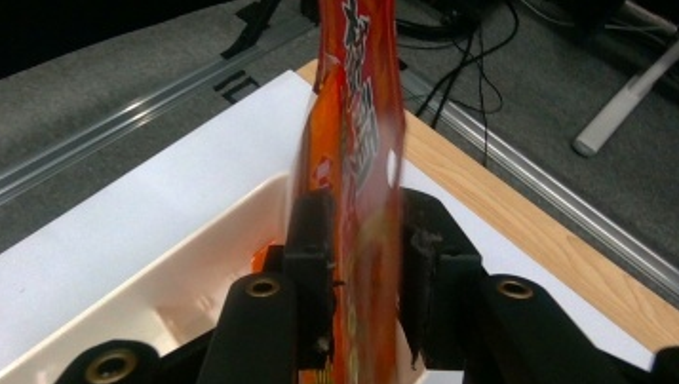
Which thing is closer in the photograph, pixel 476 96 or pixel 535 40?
pixel 476 96

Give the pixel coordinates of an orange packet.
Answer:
(358, 99)

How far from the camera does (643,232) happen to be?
115.1 cm

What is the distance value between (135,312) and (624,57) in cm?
182.9

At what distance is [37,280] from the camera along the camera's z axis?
0.282 metres

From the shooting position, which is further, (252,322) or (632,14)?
(632,14)

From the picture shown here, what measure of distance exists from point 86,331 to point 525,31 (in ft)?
5.591

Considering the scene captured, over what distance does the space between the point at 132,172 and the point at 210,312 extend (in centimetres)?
14.0

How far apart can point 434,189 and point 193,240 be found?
0.744ft

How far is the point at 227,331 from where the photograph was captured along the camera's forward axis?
0.060 metres

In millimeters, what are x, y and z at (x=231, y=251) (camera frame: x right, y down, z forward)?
(-70, 39, 263)

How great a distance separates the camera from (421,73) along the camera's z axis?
1364mm

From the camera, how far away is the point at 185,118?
1.177 m

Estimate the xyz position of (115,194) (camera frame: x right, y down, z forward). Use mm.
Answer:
(-180, 2, 323)

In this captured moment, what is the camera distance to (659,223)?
3.852 ft

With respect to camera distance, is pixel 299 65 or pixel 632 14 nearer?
pixel 299 65

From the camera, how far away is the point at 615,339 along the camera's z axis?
323 millimetres

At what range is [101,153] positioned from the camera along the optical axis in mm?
1081
